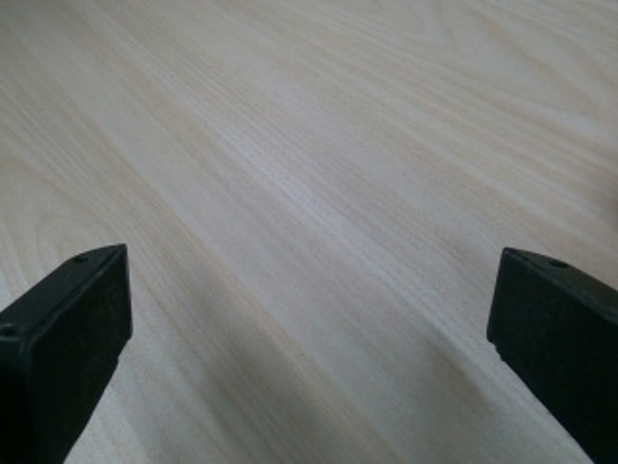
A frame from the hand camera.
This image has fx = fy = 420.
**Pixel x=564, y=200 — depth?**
approx. 0.141 meters

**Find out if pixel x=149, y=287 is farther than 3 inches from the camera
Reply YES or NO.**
YES

